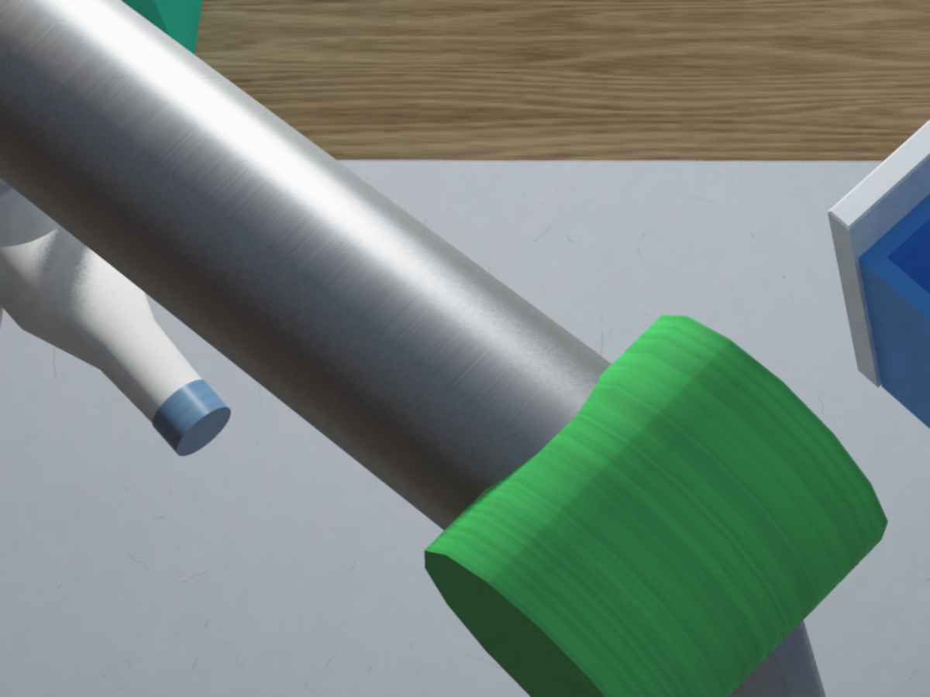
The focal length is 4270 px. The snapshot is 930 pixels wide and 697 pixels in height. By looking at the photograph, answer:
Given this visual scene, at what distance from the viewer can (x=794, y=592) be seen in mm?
1390

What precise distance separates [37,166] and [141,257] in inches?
2.39

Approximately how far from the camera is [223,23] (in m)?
3.04

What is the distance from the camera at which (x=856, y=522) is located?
1.40 meters

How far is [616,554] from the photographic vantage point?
4.468 feet

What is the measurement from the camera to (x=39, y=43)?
1.55 metres

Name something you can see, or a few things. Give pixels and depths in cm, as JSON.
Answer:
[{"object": "bottle", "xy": [108, 334], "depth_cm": 184.2}]

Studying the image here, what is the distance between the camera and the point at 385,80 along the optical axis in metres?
3.00

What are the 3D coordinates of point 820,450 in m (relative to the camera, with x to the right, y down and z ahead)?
(0.115, 0.033, 1.378)

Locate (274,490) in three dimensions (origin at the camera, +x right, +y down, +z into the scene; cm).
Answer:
(-9.8, 7.3, 219.5)

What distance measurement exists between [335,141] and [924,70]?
412 mm

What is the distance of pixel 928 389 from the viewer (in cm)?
173.8

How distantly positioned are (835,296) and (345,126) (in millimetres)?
852

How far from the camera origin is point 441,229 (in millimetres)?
2248

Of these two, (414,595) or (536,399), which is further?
(414,595)

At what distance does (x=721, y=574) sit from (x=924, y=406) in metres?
0.41

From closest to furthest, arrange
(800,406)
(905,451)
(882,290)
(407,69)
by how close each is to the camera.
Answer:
(800,406) < (882,290) < (905,451) < (407,69)

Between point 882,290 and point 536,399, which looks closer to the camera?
point 536,399
